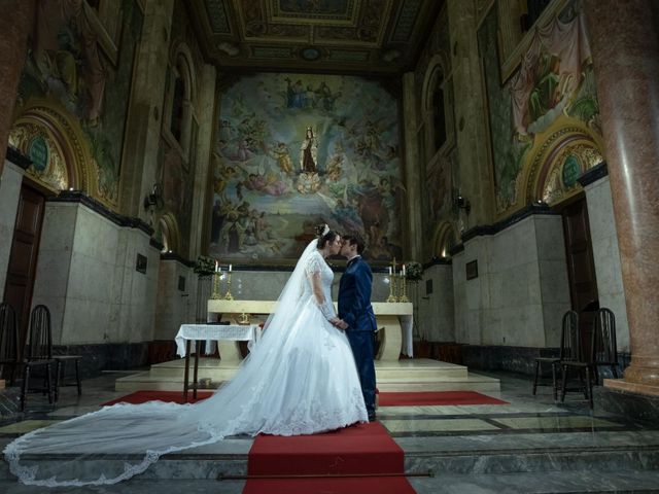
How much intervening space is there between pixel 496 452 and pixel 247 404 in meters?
2.03

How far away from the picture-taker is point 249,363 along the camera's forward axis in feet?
13.6

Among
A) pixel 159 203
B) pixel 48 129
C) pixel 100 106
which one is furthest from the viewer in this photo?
pixel 159 203

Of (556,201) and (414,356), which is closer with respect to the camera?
(556,201)

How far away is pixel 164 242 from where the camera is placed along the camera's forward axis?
13477mm

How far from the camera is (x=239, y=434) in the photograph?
3611 millimetres

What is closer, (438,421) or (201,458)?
(201,458)

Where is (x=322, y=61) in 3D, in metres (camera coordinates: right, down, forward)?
(-0.27, -7.38, 17.31)

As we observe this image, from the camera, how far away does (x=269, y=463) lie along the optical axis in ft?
9.94

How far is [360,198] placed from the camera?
16.3 metres

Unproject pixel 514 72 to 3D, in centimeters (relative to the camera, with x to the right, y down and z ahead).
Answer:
(423, -399, 998)

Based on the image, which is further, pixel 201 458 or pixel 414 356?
pixel 414 356

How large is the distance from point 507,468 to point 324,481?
1.35m

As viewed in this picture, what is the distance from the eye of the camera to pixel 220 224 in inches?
621

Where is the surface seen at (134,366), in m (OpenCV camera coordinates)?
(-4.43, 2.72, 9.90)

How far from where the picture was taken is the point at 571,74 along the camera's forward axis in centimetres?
762

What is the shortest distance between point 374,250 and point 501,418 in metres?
11.6

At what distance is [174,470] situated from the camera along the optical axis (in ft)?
9.92

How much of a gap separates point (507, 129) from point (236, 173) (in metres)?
9.76

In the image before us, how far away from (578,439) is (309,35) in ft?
52.7

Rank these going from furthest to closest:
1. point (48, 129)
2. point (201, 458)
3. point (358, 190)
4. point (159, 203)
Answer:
1. point (358, 190)
2. point (159, 203)
3. point (48, 129)
4. point (201, 458)

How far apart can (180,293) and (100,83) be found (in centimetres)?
702

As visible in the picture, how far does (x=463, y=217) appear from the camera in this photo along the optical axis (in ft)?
37.6
